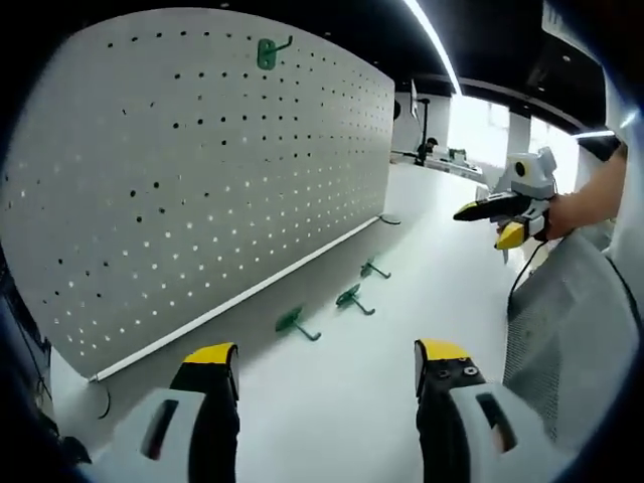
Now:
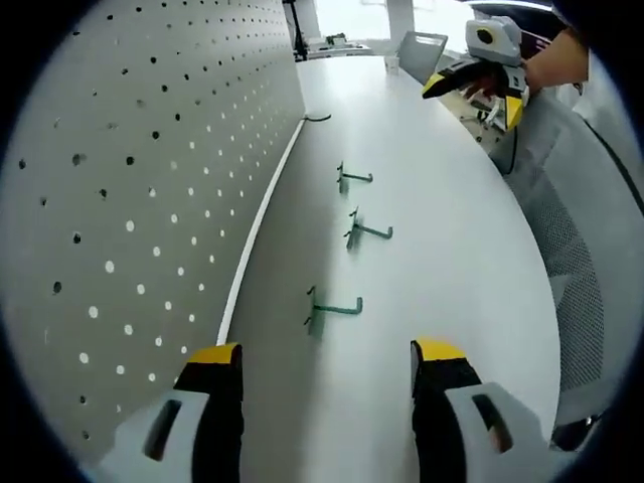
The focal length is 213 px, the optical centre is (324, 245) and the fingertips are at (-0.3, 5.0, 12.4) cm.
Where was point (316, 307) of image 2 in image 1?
[293, 322]
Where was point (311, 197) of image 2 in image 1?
[339, 269]
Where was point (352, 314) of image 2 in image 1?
[309, 339]
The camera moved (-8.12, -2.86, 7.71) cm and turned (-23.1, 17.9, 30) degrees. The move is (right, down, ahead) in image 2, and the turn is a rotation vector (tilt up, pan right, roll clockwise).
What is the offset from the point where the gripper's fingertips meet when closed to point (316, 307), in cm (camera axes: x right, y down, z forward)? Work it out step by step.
Same point in image 1: (293, 322)
Lens distortion: small
With the camera's turn undone = (293, 322) rotated by (23.1, -17.9, -30) degrees = (249, 261)
Disparity in x = 249 - 316 = -67 px
Pixels from centre = 249 - 324 = -75 px
Depth = (focal length * move right - pixels from centre * move ahead) / disparity = (213 * (-8.12) - (-75) * 7.71) / (-67) = (-1729.56 - (-578.25)) / (-67) = -1151.31 / (-67) = 17.2 cm
Right of the camera = (x - centre x) * depth / focal length = (316 - 324) * 17.2 / 213 = -0.6 cm
Down from the camera = (y - centre y) * depth / focal length = (307 - 245) * 17.2 / 213 = 5.0 cm
Offset = (right, down, depth) - fingertips = (-0.6, 5.0, 17.2) - (-0.3, 5.0, 12.4) = (-0.3, 0.0, 4.8) cm
Between the fingers? no
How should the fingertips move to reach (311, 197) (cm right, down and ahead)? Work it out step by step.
Same point in image 1: (339, 269)
Lens distortion: small
With the camera's turn undone = (339, 269) rotated by (23.1, -17.9, -30) degrees = (260, 191)
Disparity in x = 260 - 311 = -51 px
Pixels from centre = 260 - 324 = -64 px
Depth = (focal length * move right - pixels from centre * move ahead) / disparity = (213 * (-8.12) - (-64) * 7.71) / (-51) = (-1729.56 - (-493.44)) / (-51) = -1236.12 / (-51) = 24.2 cm
Right of the camera = (x - centre x) * depth / focal length = (311 - 324) * 24.2 / 213 = -1.5 cm
Down from the camera = (y - centre y) * depth / focal length = (197 - 245) * 24.2 / 213 = -5.5 cm
Offset = (right, down, depth) - fingertips = (-1.5, -5.5, 24.2) - (-0.3, 5.0, 12.4) = (-1.2, -10.5, 11.8) cm
Between the fingers? no
